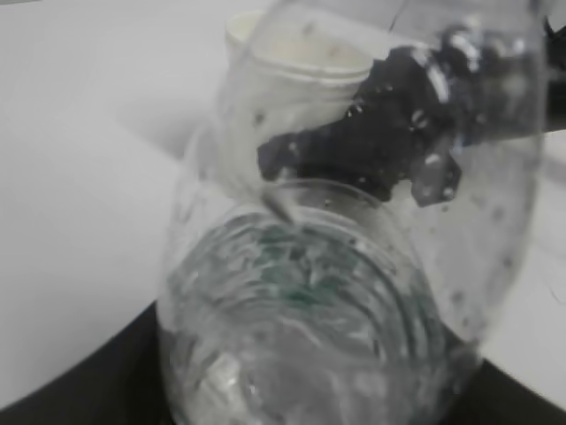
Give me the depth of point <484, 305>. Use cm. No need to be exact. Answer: Roughly 22 cm
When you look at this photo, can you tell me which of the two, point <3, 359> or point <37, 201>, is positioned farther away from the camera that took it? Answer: Point <37, 201>
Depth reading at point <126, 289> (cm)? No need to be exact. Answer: Roughly 18 cm
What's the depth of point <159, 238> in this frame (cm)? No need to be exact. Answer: Roughly 20 cm
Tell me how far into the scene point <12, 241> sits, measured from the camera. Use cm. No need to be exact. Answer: Roughly 19 cm
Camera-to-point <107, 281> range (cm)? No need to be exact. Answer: Roughly 18 cm
